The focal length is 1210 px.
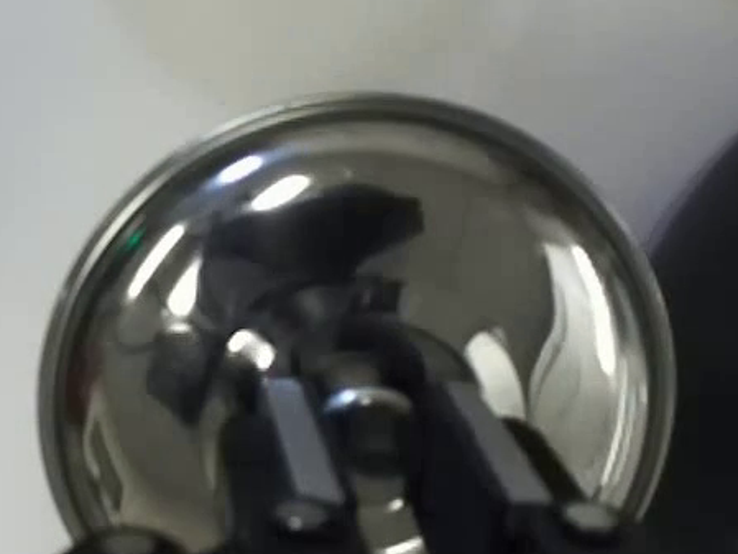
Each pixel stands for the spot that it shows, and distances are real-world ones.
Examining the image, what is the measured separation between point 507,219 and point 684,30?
0.522 ft

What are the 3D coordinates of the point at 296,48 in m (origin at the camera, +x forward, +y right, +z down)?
(0.307, -0.019, -0.057)

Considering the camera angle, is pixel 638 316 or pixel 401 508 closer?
pixel 401 508

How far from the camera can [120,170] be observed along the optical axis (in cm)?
30.1

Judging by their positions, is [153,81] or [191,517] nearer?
[191,517]

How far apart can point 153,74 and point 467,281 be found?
0.439 ft

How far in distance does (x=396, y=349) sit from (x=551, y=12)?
16.9 cm

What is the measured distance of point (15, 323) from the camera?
0.301m

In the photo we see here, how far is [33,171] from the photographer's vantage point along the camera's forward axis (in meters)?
0.295

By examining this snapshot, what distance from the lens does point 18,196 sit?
0.967 feet

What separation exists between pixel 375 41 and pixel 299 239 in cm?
13.5

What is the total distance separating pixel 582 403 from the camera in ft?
0.662

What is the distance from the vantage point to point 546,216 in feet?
0.645

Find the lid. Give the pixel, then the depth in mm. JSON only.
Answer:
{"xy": [347, 273], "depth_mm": 190}

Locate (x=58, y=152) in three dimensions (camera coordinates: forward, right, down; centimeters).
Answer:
(29.5, -7.7, -3.2)

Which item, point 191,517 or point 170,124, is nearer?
point 191,517

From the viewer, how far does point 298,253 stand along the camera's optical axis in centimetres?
18.8

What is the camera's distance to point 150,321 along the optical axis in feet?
0.606
